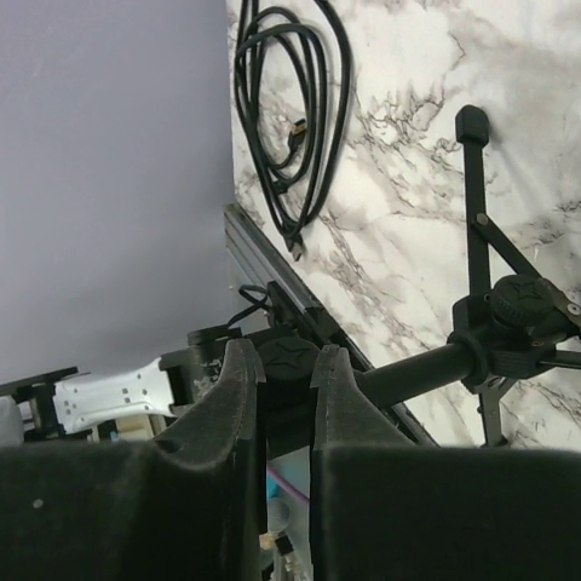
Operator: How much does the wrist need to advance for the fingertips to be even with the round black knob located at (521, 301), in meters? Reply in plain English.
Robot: Moving straight along its axis, the tool tip reaches the level of the round black knob located at (521, 301) after 0.030 m.
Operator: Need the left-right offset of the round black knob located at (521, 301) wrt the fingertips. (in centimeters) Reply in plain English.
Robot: The side-to-side move that centers the gripper on the round black knob located at (521, 301) is 8.2 cm right.
